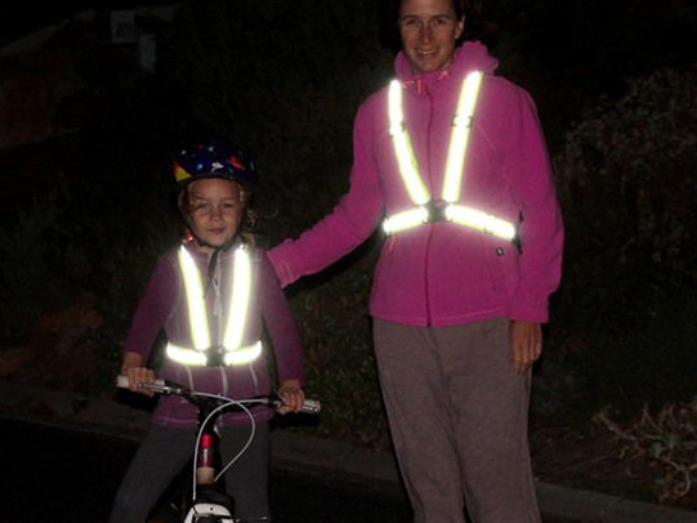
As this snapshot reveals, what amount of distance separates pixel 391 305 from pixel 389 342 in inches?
4.8

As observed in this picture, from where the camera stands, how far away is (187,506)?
466 cm

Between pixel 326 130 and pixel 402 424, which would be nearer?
pixel 402 424

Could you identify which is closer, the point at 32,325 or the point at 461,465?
the point at 461,465

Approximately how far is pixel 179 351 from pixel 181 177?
0.58m

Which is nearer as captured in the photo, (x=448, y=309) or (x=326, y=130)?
(x=448, y=309)

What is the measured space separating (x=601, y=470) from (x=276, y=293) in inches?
140

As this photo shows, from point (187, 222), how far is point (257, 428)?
74cm

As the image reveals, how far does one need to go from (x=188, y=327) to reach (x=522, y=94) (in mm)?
1342

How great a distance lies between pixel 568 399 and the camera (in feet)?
28.8

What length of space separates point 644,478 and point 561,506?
19.5 inches

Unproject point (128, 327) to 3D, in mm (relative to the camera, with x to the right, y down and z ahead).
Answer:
(-1639, 493, 10844)

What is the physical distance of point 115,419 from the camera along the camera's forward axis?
9991mm

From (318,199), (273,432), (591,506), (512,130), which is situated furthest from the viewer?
(318,199)

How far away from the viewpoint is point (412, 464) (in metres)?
4.78

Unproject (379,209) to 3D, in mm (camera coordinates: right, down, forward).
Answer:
(107, -180, 5041)

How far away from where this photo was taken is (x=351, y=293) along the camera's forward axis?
33.4 ft

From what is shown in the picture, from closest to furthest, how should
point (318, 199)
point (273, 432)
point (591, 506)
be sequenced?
point (591, 506)
point (273, 432)
point (318, 199)

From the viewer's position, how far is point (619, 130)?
34.3ft

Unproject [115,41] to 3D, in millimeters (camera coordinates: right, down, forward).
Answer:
(-2785, -2624, 17424)

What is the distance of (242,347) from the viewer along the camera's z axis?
4879 mm

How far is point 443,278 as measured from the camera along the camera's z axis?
4.62 m

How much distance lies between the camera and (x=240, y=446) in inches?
193
